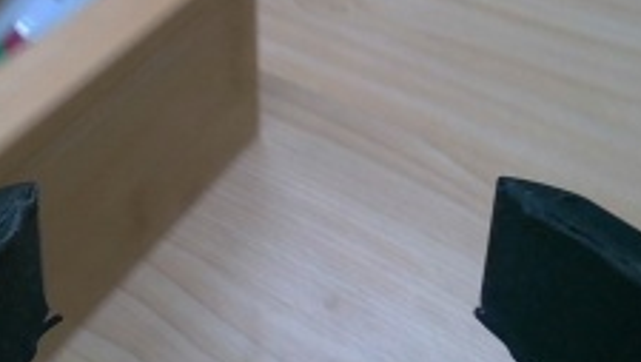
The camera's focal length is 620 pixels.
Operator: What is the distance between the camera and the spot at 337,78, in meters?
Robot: The spot at 337,78 sits about 0.282 meters away.
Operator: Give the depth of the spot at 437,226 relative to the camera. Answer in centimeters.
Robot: Maybe 23.3 centimeters.
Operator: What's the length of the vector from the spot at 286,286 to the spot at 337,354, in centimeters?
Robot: Close to 2.9 centimeters.
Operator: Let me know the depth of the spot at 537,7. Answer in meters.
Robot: 0.324 meters, roughly.
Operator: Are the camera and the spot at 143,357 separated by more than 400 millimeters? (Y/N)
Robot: N
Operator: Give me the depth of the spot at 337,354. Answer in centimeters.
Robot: Looks like 19.8 centimeters.
